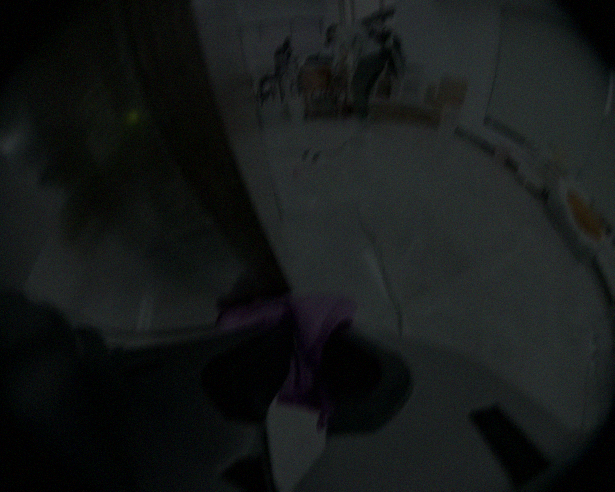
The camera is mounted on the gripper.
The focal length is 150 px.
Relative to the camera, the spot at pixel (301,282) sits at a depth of 43.3 cm.
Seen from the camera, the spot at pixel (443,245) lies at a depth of 45.1 cm.
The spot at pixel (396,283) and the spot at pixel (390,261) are 7.1 cm apart.
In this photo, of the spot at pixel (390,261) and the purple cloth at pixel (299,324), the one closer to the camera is the purple cloth at pixel (299,324).
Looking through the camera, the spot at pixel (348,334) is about 8.2 cm away.
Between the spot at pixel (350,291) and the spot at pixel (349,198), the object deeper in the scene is the spot at pixel (349,198).
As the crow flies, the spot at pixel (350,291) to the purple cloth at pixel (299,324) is 33.3 cm.
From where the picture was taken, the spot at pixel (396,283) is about 40.0 cm away.
